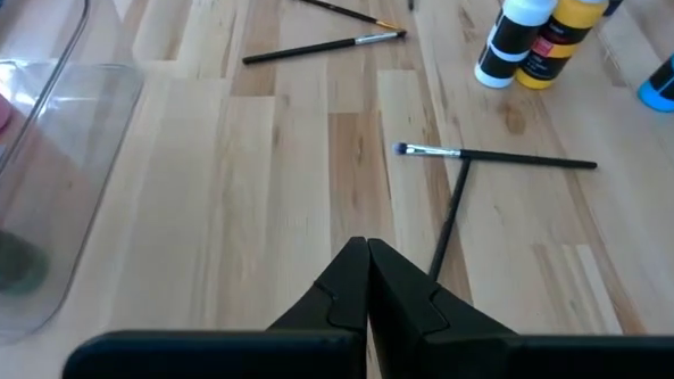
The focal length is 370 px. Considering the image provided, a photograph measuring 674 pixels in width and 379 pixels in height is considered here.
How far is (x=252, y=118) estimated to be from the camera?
29.9 cm

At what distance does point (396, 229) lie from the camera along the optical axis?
0.253 meters

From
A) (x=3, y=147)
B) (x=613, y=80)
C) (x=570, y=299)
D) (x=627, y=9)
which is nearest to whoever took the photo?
(x=570, y=299)

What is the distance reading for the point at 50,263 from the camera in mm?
233

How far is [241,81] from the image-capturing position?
1.048ft

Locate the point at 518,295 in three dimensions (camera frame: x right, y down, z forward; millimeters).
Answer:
(115, 67, 231)

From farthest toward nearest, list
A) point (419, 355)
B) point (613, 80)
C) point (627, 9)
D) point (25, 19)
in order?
point (627, 9) > point (25, 19) > point (613, 80) > point (419, 355)

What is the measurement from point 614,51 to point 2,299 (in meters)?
0.524

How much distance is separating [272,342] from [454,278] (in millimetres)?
222

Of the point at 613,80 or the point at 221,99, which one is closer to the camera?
the point at 221,99

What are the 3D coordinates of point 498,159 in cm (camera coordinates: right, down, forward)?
(12.3, -2.3, 28.2)

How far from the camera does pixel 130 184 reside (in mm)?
265

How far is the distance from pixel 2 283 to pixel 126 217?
73 mm

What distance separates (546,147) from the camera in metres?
0.292

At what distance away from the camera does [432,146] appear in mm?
290

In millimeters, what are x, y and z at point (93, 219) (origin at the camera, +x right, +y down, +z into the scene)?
(-168, 20, 250)

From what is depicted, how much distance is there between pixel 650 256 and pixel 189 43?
40.5 centimetres

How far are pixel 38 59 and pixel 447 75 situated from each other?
0.367 m

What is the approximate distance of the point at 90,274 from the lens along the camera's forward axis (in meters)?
0.231

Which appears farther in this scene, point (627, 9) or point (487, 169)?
point (627, 9)

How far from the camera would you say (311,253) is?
24.2cm

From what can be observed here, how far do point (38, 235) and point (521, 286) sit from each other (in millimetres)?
321

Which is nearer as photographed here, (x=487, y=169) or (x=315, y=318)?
(x=315, y=318)
